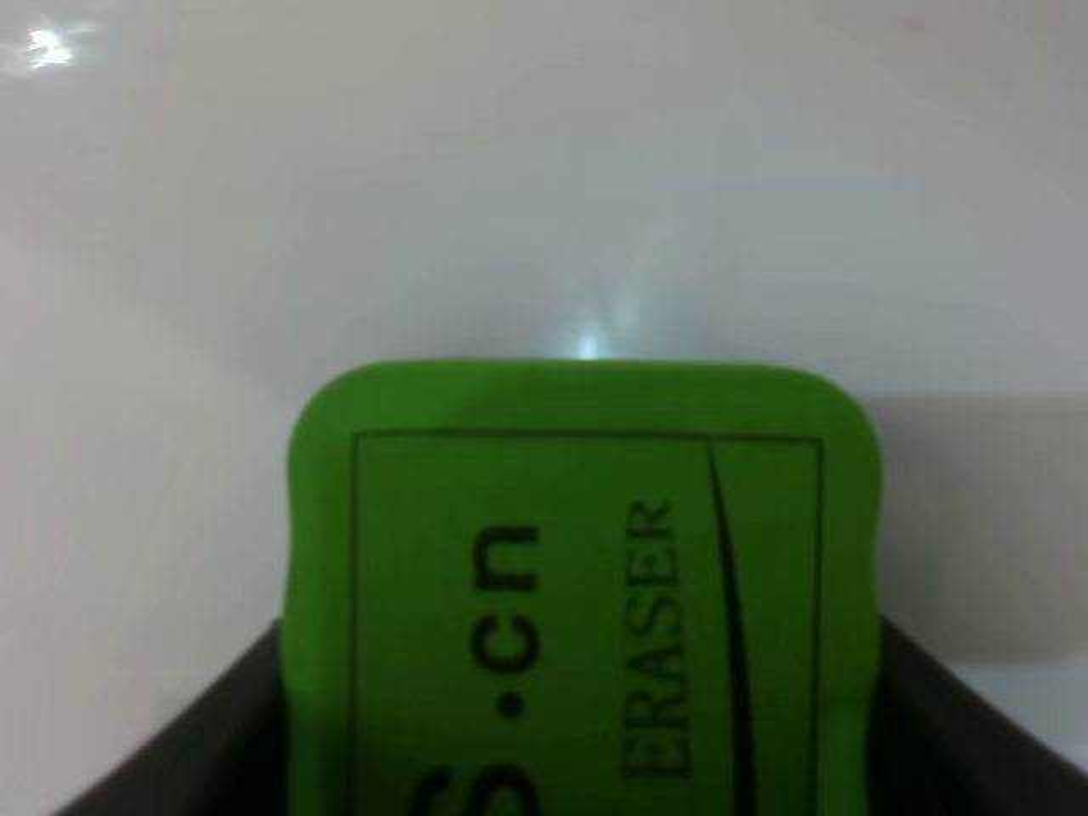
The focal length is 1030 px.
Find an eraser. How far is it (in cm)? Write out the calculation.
Location: (587, 580)
Opposite edges: (286, 588), (874, 588)
Span in pixels = 874 - 286 = 588 px
Actual span ~ 5.4 cm
Distance = focal length * actual span / span in pixels = 1030 * 5.4 / 588 = 9.5 cm
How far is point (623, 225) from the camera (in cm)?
13.0
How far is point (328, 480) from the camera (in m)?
0.094
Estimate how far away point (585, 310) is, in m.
0.131
